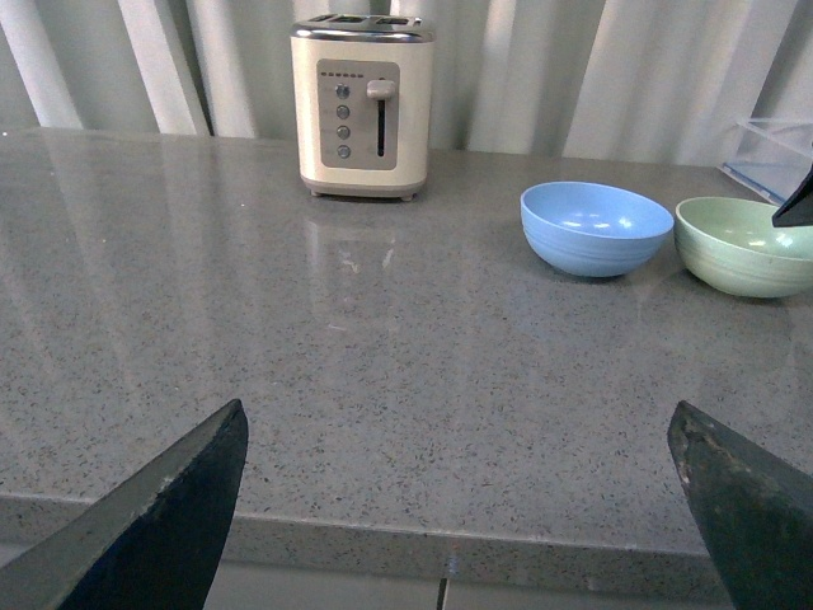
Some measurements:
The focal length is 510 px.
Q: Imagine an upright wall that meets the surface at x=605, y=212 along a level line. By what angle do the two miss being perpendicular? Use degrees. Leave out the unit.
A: 61
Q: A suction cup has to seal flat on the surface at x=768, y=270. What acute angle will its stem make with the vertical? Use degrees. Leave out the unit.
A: 78
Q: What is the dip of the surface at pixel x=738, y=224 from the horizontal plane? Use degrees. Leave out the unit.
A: 55
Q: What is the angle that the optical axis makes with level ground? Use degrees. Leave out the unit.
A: 32
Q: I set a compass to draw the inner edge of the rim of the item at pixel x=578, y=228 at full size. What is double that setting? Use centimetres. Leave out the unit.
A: 12.6
